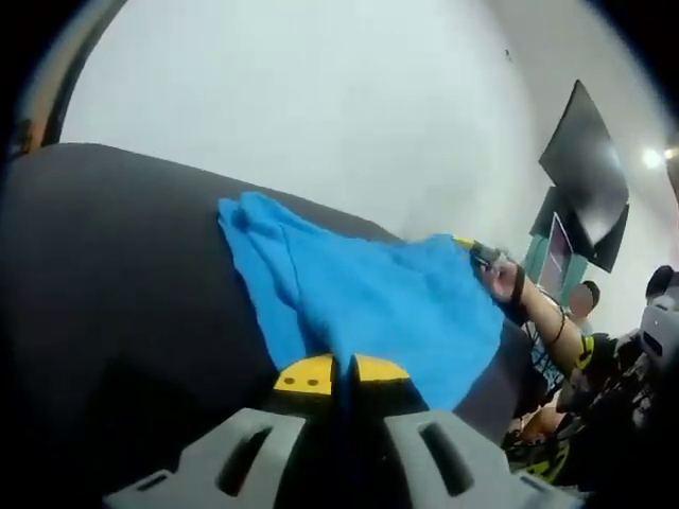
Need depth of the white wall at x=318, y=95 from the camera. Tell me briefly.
Along the camera's viewing axis, the white wall at x=318, y=95 is 530 millimetres out.
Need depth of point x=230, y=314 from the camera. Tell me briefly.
Along the camera's viewing axis, point x=230, y=314 is 120 millimetres out.
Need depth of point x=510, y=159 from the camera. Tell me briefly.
Along the camera's viewing axis, point x=510, y=159 is 1216 millimetres out.
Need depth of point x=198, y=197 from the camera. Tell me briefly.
Along the camera's viewing axis, point x=198, y=197 is 271 millimetres out.
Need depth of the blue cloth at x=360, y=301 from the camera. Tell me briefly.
Along the camera's viewing axis, the blue cloth at x=360, y=301 is 180 millimetres out.
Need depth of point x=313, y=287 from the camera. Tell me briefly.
Along the camera's viewing axis, point x=313, y=287 is 166 millimetres out.
